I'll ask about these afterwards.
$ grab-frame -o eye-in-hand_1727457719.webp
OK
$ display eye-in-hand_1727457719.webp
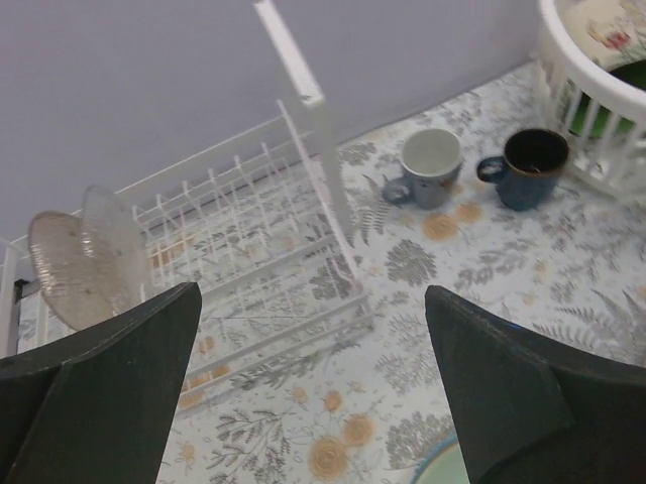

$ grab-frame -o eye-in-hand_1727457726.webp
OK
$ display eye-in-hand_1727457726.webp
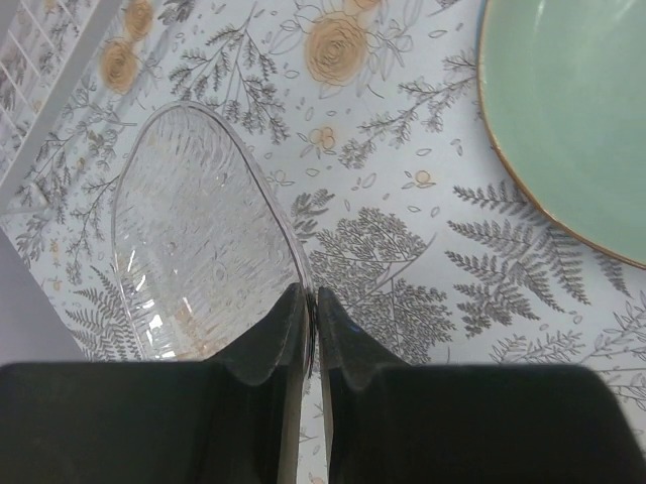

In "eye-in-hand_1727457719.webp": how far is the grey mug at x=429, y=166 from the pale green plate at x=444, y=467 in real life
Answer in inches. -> Around 12.0 inches.
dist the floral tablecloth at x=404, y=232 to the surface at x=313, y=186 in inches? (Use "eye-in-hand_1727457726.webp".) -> Around 2.6 inches.
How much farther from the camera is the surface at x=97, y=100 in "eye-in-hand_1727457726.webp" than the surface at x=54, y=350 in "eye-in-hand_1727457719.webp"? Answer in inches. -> 9.4 inches.
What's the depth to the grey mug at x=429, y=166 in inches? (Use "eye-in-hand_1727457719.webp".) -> Around 17.7 inches.
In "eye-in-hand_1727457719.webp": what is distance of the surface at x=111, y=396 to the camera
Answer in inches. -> Around 3.4 inches.
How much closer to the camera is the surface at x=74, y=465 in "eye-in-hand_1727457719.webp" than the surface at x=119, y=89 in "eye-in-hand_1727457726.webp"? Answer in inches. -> 9.3 inches.
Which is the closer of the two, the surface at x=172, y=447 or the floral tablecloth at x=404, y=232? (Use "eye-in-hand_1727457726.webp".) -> The surface at x=172, y=447.
